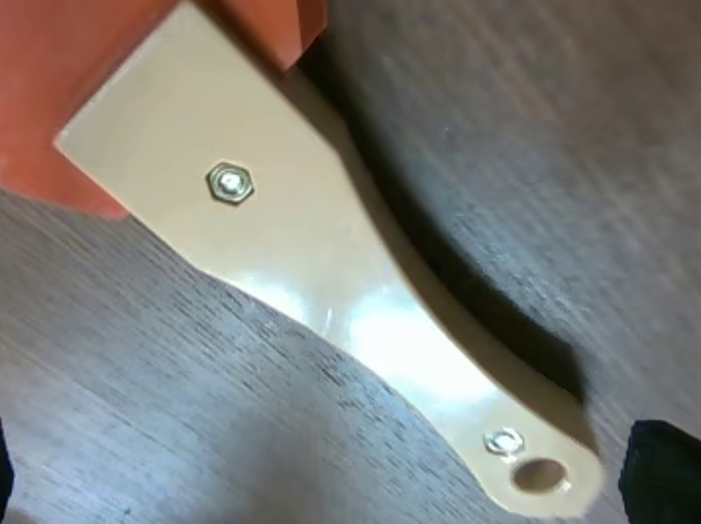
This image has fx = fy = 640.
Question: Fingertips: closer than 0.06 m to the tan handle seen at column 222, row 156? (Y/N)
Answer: Y

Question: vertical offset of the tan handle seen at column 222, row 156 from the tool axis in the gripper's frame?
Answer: up by 0.039 m

